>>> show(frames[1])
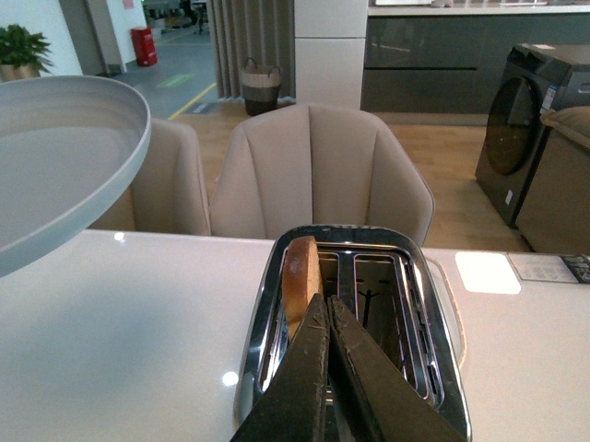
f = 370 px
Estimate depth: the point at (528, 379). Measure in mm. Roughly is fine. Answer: 466
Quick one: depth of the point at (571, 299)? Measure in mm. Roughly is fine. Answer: 576
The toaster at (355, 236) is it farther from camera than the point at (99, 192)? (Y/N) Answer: Y
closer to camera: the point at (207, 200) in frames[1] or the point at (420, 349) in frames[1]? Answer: point at (420, 349) in frames[1]
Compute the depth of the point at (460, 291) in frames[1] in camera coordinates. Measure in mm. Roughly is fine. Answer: 593
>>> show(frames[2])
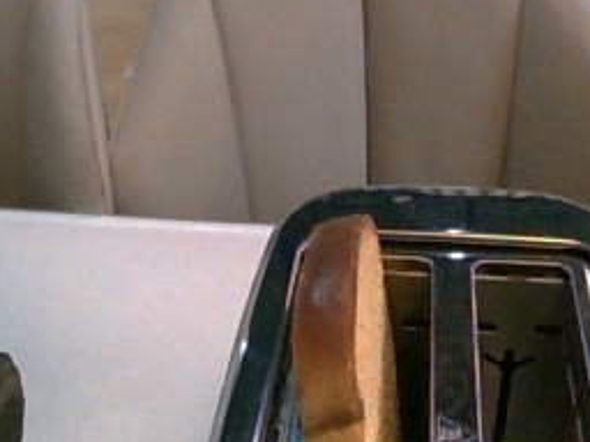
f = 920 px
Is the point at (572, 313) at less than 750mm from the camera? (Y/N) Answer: Y
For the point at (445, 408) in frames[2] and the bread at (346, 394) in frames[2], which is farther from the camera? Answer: point at (445, 408) in frames[2]
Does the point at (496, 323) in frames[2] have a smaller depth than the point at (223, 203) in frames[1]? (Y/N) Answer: Y
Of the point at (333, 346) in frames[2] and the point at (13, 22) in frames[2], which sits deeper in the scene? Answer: point at (13, 22) in frames[2]
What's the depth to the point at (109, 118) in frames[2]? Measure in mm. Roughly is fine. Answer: 805
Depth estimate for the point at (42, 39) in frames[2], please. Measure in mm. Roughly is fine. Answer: 785
